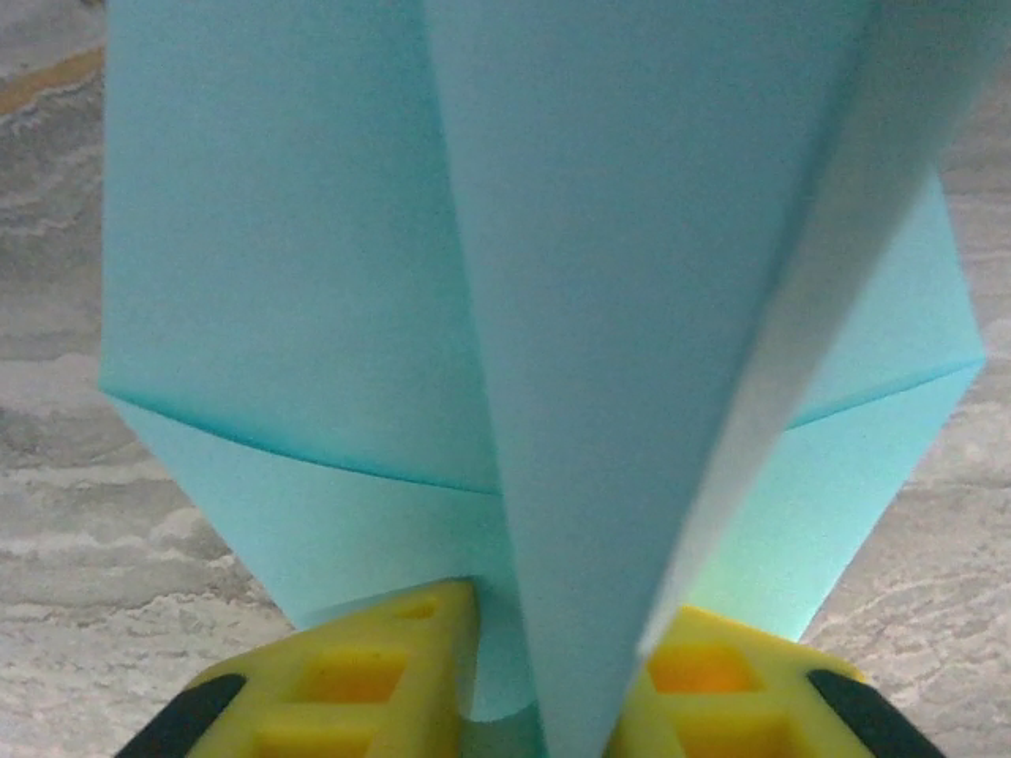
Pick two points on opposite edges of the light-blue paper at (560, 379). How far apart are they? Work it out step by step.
Actual span: about 11.1 cm
Opposite edges: (101, 379), (970, 379)
Span in the image = 970 - 101 = 869 px
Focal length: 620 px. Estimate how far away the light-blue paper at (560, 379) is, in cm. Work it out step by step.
Depth = focal length * actual span / span in the image = 620 * 11.1 / 869 = 7.9 cm
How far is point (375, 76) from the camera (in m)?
0.07
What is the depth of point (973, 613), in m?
0.10
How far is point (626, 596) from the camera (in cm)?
8.0
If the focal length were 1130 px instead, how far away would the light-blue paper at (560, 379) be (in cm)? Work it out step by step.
Depth = focal length * actual span / span in the image = 1130 * 11.1 / 869 = 14.4 cm
